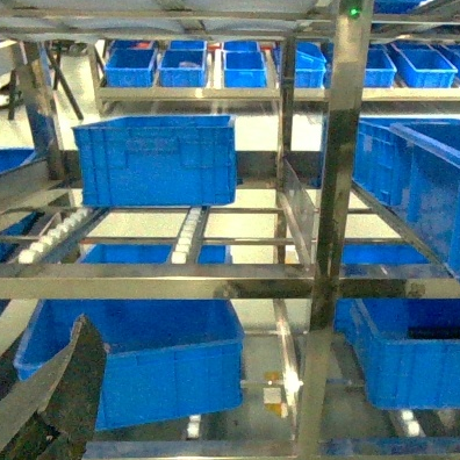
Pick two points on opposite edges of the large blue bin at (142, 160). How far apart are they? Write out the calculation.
True span ~ 31.1 cm
Endpoints: (81, 161), (235, 159)
Apparent span = sqrt((235 - 81)**2 + (161 - 159)**2) = 154 px
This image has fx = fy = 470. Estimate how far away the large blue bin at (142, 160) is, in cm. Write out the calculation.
Depth = focal length * true span / apparent span = 470 * 31.1 / 154 = 94.9 cm
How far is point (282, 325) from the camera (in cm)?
140.5
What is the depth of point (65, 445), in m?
0.084
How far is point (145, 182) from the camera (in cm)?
95.8
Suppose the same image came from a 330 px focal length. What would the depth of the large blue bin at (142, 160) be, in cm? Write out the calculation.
Depth = focal length * true span / apparent span = 330 * 31.1 / 154 = 66.6 cm
